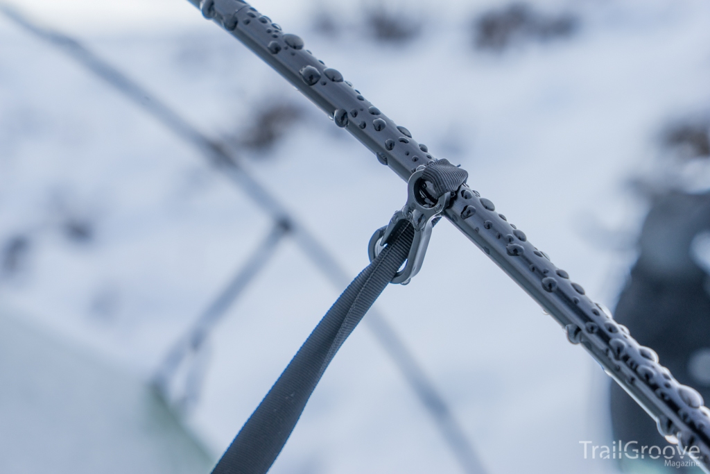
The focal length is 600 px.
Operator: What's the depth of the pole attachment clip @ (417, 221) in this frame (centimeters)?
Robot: 16.7 cm or so.
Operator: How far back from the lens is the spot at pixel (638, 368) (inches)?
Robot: About 6.2 in from the camera.
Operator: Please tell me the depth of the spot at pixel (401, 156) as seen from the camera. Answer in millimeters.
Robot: The spot at pixel (401, 156) sits about 167 mm away.
